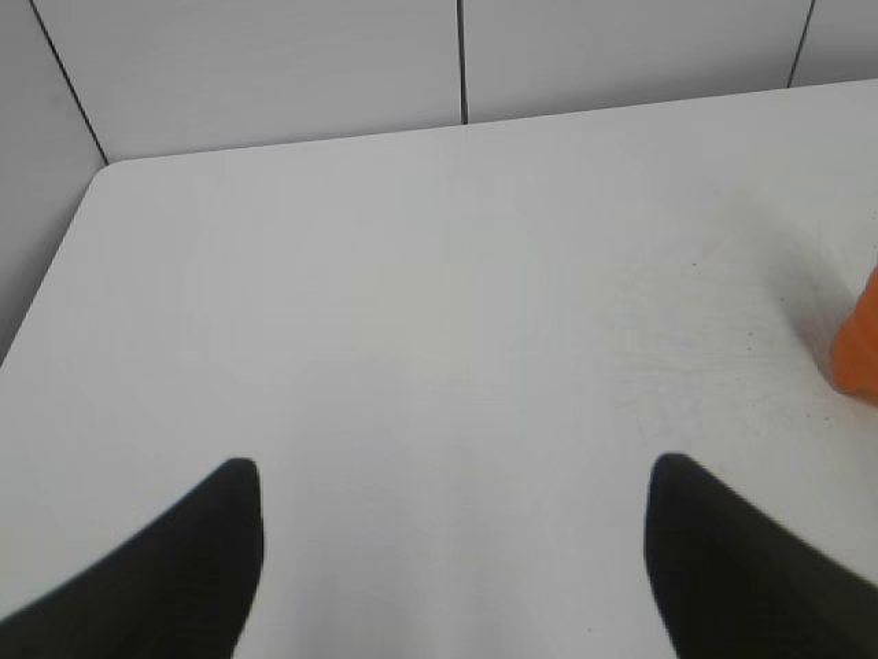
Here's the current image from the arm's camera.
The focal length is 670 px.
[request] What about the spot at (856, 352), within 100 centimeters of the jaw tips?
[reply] yep
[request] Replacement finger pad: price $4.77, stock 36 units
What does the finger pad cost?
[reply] The replacement finger pad costs $4.77.
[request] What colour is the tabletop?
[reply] White or light grey
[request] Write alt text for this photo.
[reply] A mostly empty pale tabletop with part of an orange object at the right edge and two dark gripper fingers at the bottom.
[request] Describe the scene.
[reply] A pale, flat surface fills most of the view, with light grey panels behind it. Part of an orange object shows at the right edge, and two dark, blurry gripper fingers reach in from the bottom corners.
